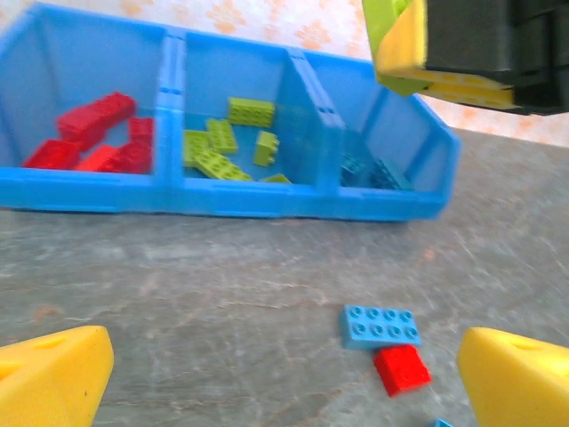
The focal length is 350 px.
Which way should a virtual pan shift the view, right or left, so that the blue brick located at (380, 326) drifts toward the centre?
right
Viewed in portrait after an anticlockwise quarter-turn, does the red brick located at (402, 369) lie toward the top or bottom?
top
